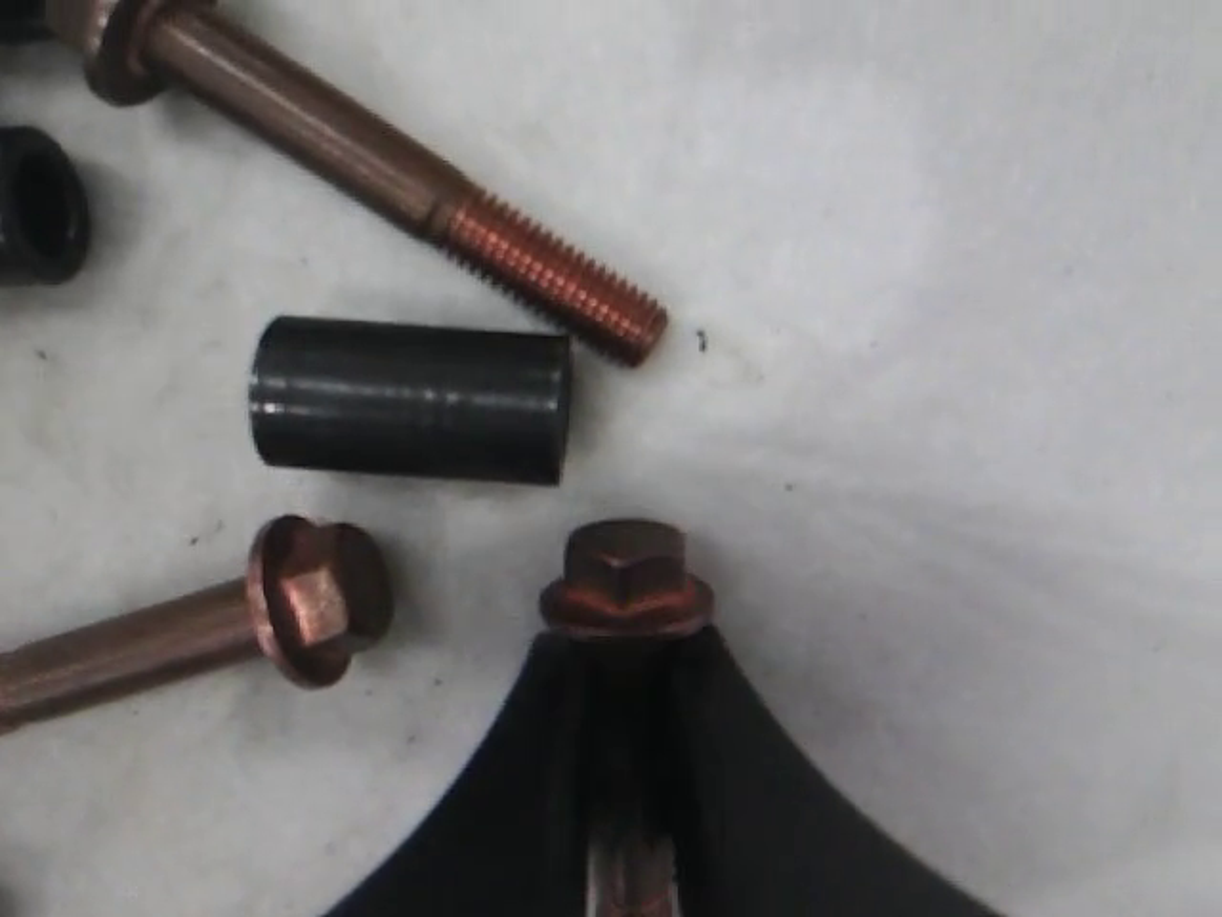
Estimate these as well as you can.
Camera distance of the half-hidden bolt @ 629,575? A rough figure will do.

I'd estimate 4 inches.

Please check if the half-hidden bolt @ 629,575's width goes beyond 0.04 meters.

No

